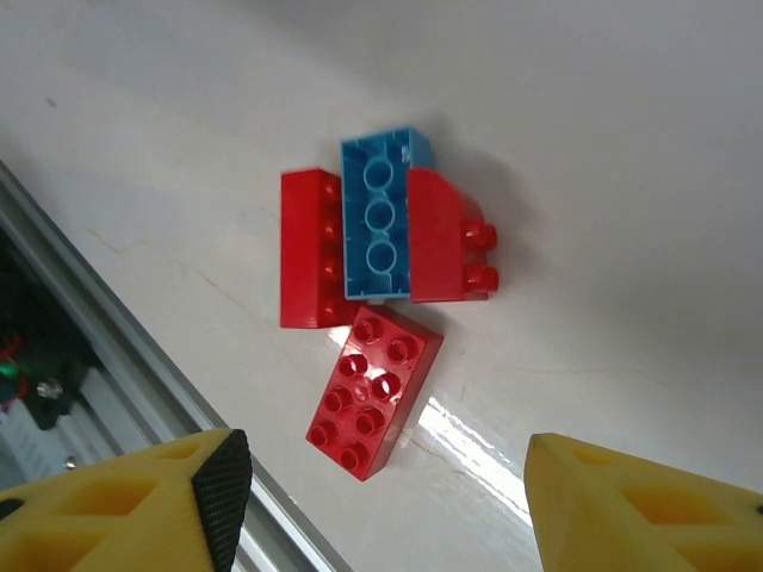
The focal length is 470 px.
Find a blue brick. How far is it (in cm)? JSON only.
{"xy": [379, 227], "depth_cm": 18.2}
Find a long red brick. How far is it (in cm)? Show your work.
Position in the image: (308, 250)
Edges: (319, 169), (319, 328)
Size in pixels = 328 − 169 = 159 px
Actual size ≈ 6.3 cm
Depth = focal length × actual size ÷ size in pixels = 470 × 6.3 ÷ 159 = 18.6 cm
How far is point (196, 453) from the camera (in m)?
0.079
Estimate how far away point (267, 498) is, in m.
0.233
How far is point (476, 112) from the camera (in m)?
0.186
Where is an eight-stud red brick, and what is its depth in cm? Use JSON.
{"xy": [372, 387], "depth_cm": 18.0}
